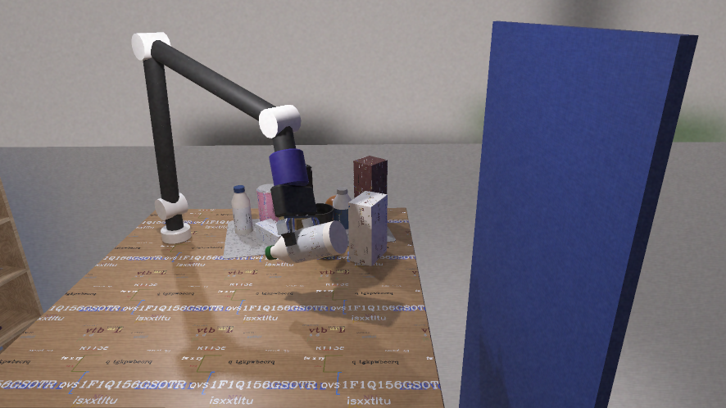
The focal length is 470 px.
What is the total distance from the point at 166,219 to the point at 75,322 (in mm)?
374

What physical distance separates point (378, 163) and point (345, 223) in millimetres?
191

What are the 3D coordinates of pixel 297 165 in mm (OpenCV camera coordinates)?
(-131, -78, 946)

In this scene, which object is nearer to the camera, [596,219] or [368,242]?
[596,219]

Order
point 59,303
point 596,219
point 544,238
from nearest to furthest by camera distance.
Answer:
point 596,219, point 544,238, point 59,303

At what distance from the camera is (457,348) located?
2291mm

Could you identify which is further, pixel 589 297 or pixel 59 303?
pixel 59 303

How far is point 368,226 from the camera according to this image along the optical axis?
44.40 inches

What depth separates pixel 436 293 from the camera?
8.984ft

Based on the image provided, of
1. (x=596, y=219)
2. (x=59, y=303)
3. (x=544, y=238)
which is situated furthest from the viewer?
(x=59, y=303)

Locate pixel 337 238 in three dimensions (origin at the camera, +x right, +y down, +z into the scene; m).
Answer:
(-0.050, 0.066, 0.907)

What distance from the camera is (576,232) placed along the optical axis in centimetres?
78.7

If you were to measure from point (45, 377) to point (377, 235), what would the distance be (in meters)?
0.72

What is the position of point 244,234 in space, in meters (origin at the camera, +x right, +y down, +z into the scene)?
(-0.337, 0.087, 1.336)

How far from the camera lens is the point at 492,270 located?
133.1 cm

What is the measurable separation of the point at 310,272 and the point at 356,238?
0.14 metres

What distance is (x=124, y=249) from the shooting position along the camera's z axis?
126.3 centimetres

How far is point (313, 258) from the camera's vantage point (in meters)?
0.93

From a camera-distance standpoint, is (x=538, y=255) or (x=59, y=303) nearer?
(x=538, y=255)

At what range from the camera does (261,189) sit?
52.14 inches

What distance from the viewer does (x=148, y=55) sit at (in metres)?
1.08

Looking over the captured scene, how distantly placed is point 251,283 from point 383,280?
1.013ft

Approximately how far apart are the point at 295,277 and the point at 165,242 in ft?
1.37
